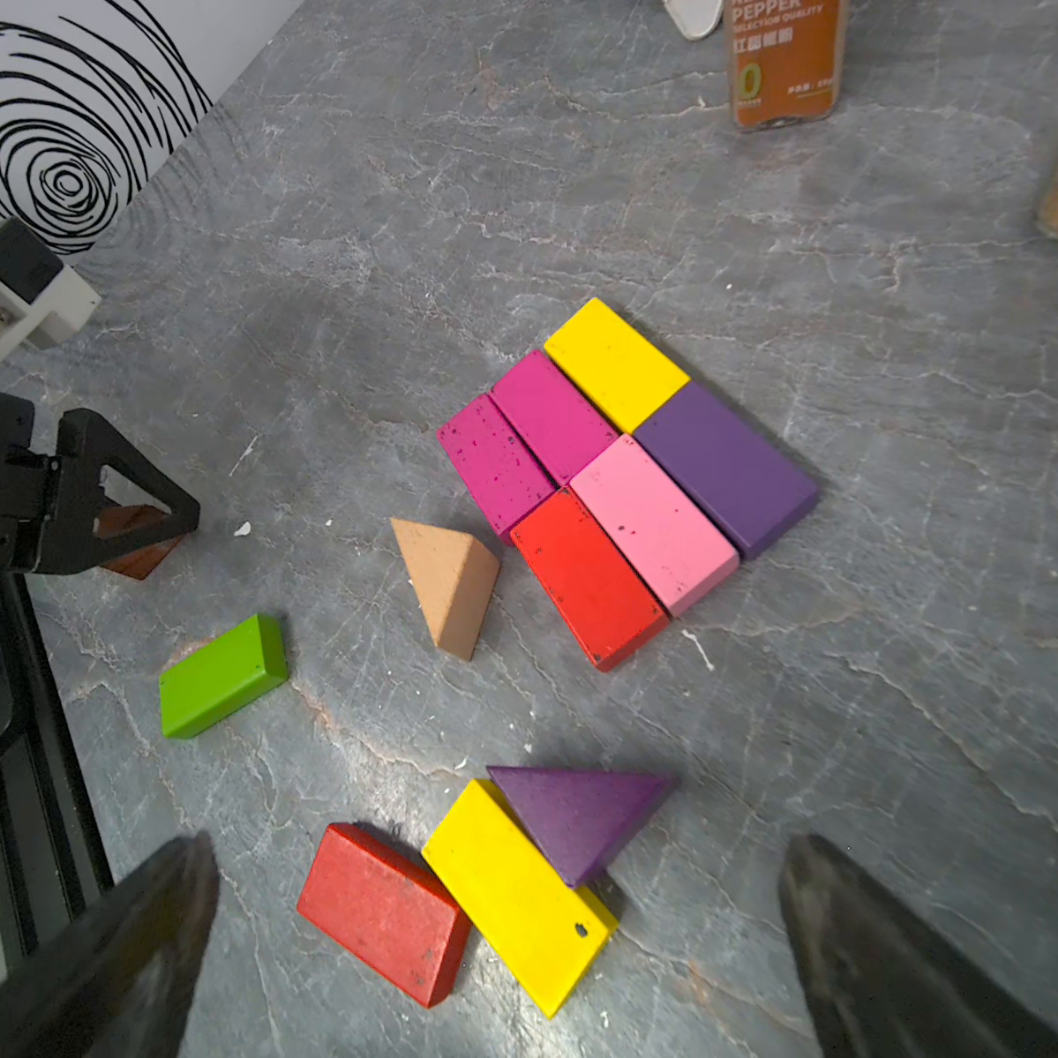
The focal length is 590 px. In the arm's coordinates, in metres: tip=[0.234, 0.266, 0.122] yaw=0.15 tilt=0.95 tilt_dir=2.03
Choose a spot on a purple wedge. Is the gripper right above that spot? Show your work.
Purple wedge: pixel (575, 815)
Where the gripper would land: (626, 845)
Error right in the picture ≈ -0.013 m
Error up in the picture ≈ 0.007 m
Picture right, in the arm's axes = (cos(yaw), sin(yaw)) = (cos(0.15), sin(0.15)) = (0.989, 0.149)
Picture up, in the arm's axes = (-sin(yaw), cos(yaw)) = (-0.149, 0.989)
Move = error right · picture right + error up · picture up = -0.013 · (0.989, 0.149) + 0.007 · (-0.149, 0.989) = (-0.014, 0.005) m
New position = tip + move = (0.234, 0.266) + (-0.014, 0.005) = (0.220, 0.271) m
Length of the move = √((-0.014)² + 0.005²) = 0.015 m
Lined up (within 0.02 m)? 0.015 < 0.02, so yes
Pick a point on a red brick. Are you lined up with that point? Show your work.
Red brick: pixel (384, 911)
Where the gripper would land: (626, 845)
Error right in the picture ≈ -0.086 m
Error up in the picture ≈ -0.020 m
Picture right, in the arm's axes = (cos(yaw), sin(yaw)) = (cos(0.15), sin(0.15)) = (0.989, 0.149)
Picture up, in the arm's axes = (-sin(yaw), cos(yaw)) = (-0.149, 0.989)
Move = error right · picture right + error up · picture up = -0.086 · (0.989, 0.149) + (-0.020) · (-0.149, 0.989) = (-0.082, -0.033) m
New position = tip + move = (0.234, 0.266) + (-0.082, -0.033) = (0.152, 0.233) m
Length of the move = √((-0.082)² + (-0.033)²) = 0.088 m
Lined up (within 0.02 m)? 0.088 ≥ 0.02, so no
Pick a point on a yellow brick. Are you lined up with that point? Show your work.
Yellow brick: pixel (516, 902)
Where the gripper would land: (626, 845)
Error right in the picture ≈ -0.038 m
Error up in the picture ≈ -0.016 m
Picture right, in the arm's axes = (cos(yaw), sin(yaw)) = (cos(0.15), sin(0.15)) = (0.989, 0.149)
Picture up, in the arm's axes = (-sin(yaw), cos(yaw)) = (-0.149, 0.989)
Move = error right · picture right + error up · picture up = -0.038 · (0.989, 0.149) + (-0.016) · (-0.149, 0.989) = (-0.035, -0.021) m
New position = tip + move = (0.234, 0.266) + (-0.035, -0.021) = (0.199, 0.245) m
Length of the move = √((-0.035)² + (-0.021)²) = 0.041 m
Lined up (within 0.02 m)? 0.041 ≥ 0.02, so no
